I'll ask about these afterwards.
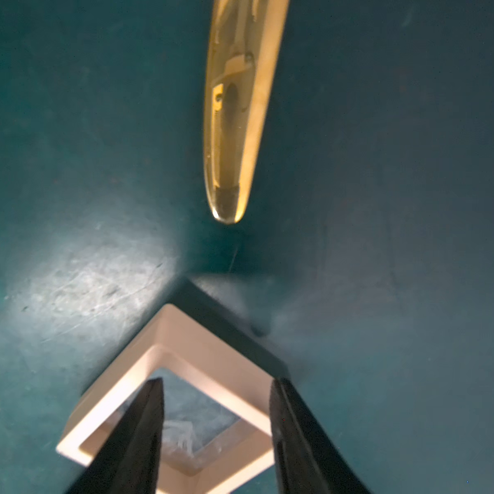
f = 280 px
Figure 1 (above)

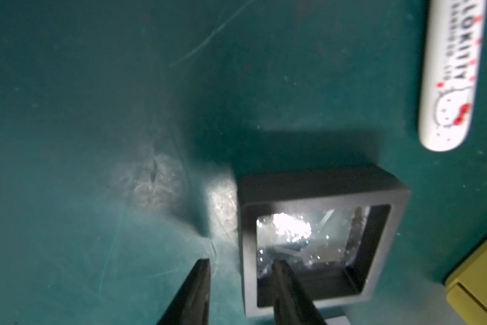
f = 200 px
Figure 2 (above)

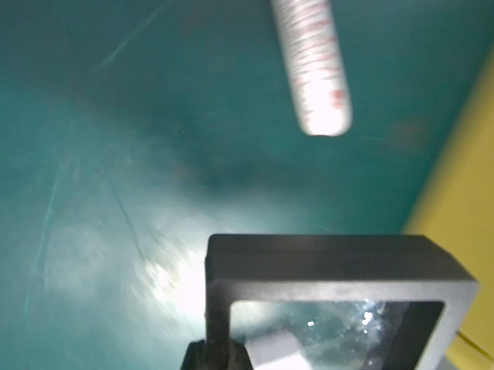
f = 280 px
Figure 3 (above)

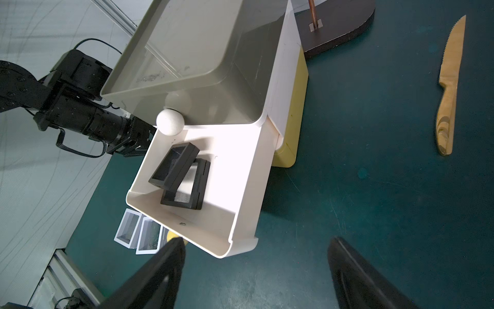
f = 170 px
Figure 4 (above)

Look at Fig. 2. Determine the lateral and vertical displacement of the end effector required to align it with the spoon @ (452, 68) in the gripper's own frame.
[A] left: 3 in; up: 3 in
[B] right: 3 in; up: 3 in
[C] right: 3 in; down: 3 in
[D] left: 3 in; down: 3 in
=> [B] right: 3 in; up: 3 in
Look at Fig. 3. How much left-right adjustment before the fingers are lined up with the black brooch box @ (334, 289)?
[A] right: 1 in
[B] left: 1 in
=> [A] right: 1 in
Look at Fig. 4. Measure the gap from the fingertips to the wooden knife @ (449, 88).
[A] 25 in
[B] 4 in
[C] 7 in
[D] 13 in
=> [D] 13 in
